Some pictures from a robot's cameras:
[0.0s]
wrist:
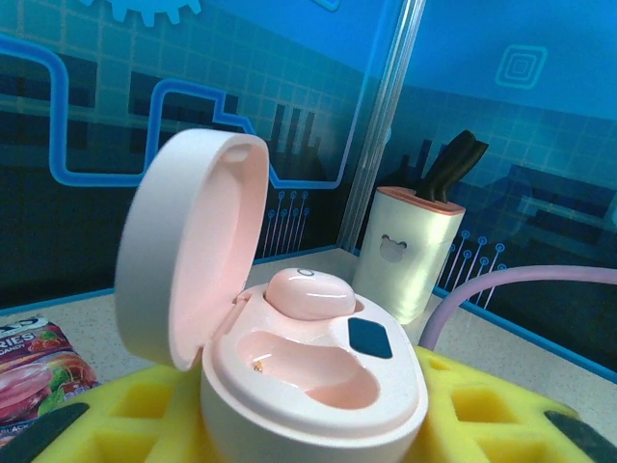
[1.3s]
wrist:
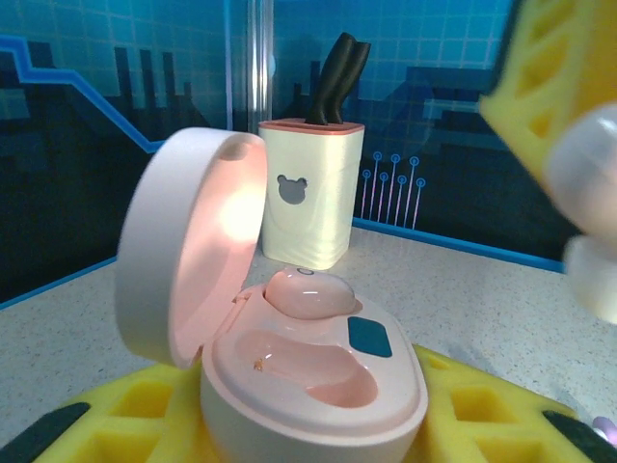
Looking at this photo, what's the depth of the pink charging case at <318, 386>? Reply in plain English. Estimated at 0.06 m.
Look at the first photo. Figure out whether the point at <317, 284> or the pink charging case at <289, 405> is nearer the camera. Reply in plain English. It looks like the pink charging case at <289, 405> is nearer.
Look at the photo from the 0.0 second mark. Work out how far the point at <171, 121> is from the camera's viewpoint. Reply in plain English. The point at <171, 121> sits about 0.53 m away.
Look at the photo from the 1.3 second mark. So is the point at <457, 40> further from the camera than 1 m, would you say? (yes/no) no
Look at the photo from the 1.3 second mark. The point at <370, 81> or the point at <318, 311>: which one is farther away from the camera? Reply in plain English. The point at <370, 81> sits farther back.
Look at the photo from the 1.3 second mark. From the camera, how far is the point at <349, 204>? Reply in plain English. Its depth is about 0.58 m.
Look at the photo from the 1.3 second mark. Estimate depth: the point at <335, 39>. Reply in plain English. Maybe 0.71 m.
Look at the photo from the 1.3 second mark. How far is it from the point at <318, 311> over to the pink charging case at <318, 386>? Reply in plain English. It comes to 0.02 m.
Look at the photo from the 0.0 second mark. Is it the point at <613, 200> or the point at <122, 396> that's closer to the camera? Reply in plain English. Closer: the point at <122, 396>
